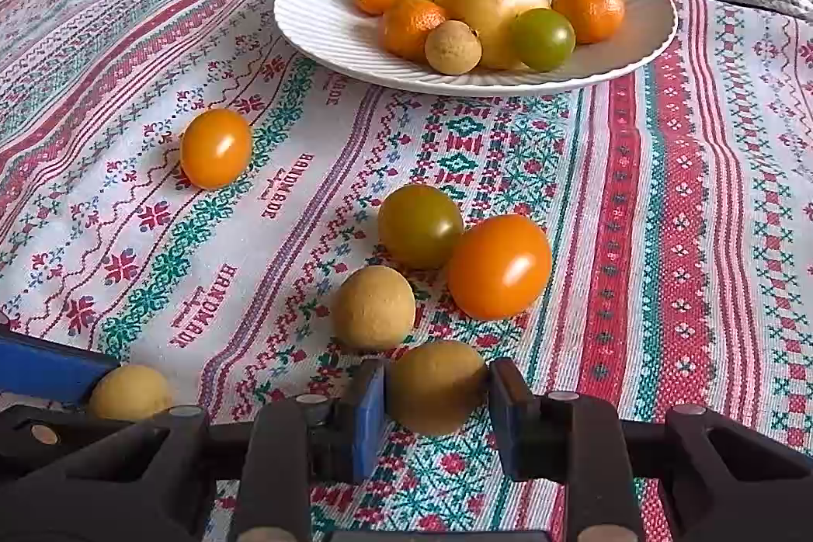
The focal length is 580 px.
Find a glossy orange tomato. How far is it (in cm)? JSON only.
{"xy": [502, 259], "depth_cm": 17.9}
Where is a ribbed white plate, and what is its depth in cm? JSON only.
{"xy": [317, 14], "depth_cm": 29.2}
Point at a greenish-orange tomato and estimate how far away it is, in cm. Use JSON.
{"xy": [421, 220], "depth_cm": 19.8}
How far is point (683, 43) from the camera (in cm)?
32.0
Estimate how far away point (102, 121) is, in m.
0.271
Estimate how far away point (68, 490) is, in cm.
5.7
